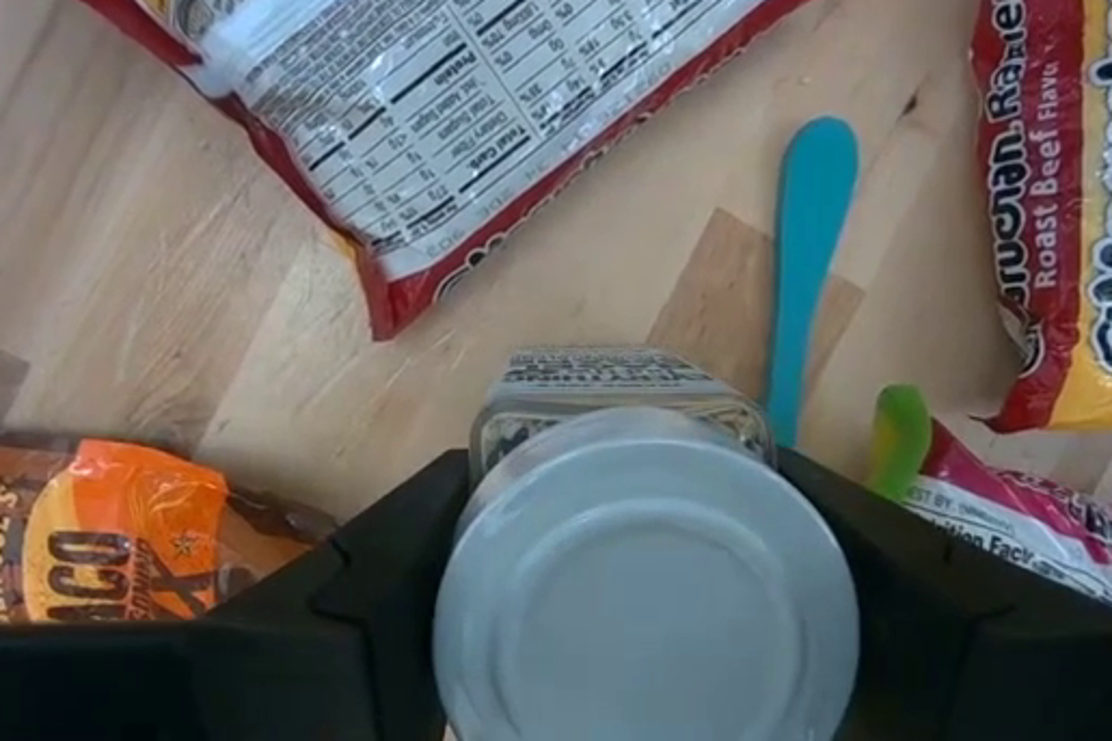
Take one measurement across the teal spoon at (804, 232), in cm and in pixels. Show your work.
True span: about 7.5 cm
Opposite edges: (766, 400), (831, 120)
Span in the image = sqrt((831 - 766)^2 + (400 - 120)^2) = 287 px
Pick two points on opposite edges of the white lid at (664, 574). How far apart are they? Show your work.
True span: about 4.2 cm
Opposite edges: (448, 574), (847, 574)
Span in the image = 847 - 448 = 399 px
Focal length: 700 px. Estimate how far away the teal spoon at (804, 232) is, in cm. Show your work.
Distance = focal length * true span / span in the image = 700 * 7.5 / 287 = 18.3 cm
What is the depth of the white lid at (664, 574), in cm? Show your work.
Distance = focal length * true span / span in the image = 700 * 4.2 / 399 = 7.4 cm
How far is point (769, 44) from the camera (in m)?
0.182
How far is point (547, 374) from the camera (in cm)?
11.3
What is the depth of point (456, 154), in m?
0.144
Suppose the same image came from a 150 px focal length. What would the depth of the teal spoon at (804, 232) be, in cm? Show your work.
Distance = focal length * true span / span in the image = 150 * 7.5 / 287 = 3.9 cm
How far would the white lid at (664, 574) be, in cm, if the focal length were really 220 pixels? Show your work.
Distance = focal length * true span / span in the image = 220 * 4.2 / 399 = 2.3 cm
